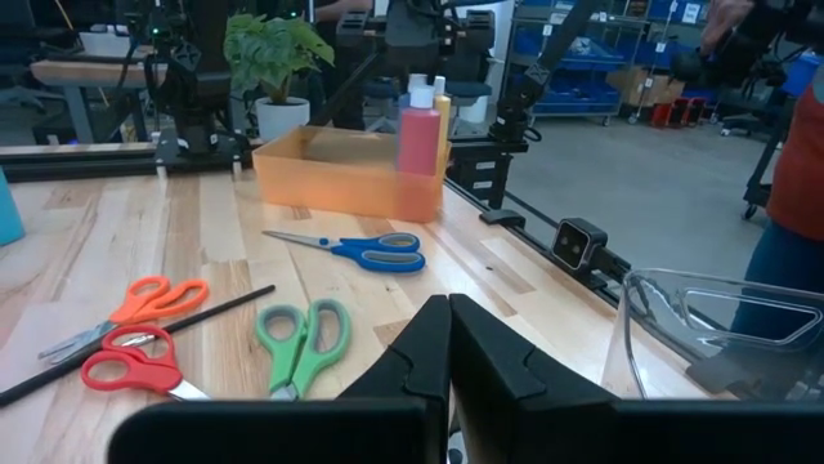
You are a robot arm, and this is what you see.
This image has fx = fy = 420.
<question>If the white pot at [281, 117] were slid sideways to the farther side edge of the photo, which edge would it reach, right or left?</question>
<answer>Right</answer>
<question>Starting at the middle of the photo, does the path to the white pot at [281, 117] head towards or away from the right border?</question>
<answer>Away from</answer>
